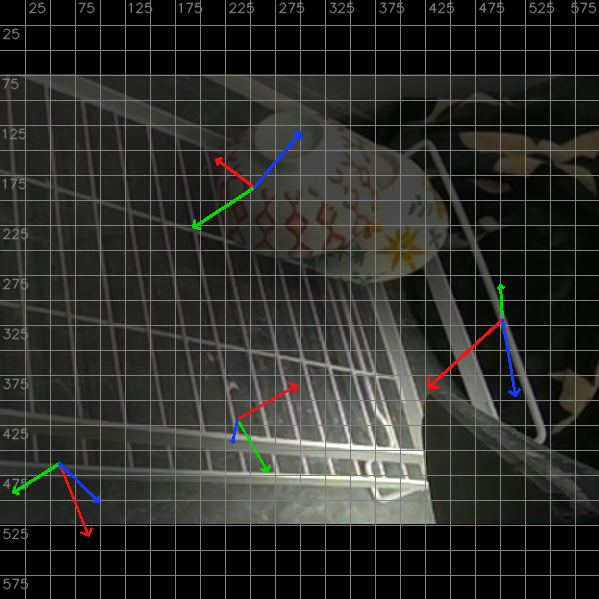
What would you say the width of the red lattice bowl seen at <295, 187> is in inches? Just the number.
4.1
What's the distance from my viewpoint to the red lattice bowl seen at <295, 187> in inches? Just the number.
18.9
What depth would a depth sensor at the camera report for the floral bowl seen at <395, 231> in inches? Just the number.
20.8
